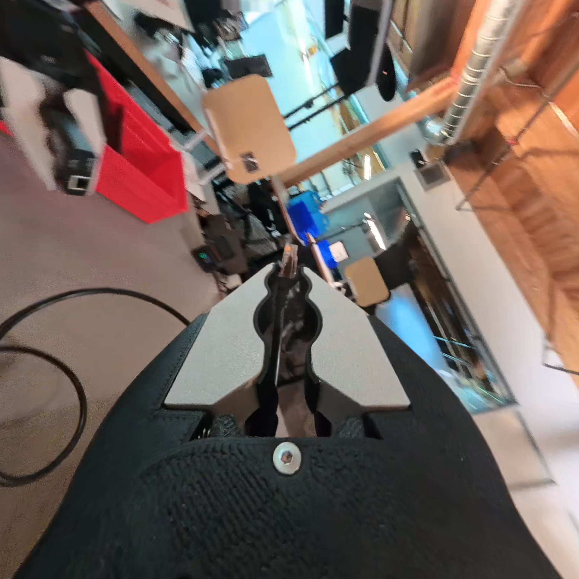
Operator: Need depth of the surface at (14, 412) from the camera. In meters, please. Leave out the unit.
Robot: 0.258
Operator: Is the surface at (490, 395) located more distant from the camera compared to the surface at (371, 96)?
Robot: no
Operator: Depth estimate for the surface at (55, 442), please. In meters, please. Leave out the unit.
Robot: 0.278
Operator: What's the camera's distance to the surface at (162, 22)? In meters, please. Leave out the unit.
Robot: 0.700
Operator: Roughly how far is the surface at (490, 395) from the surface at (371, 96) in the actual scene? In meters, please. Leave out the unit.
Robot: 5.112
